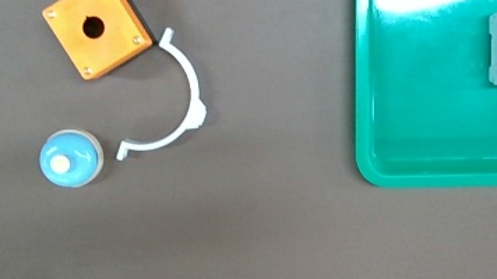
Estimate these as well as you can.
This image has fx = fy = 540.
(1) The round blue button at (x=71, y=156) less wide than 26 mm?
Solution: no
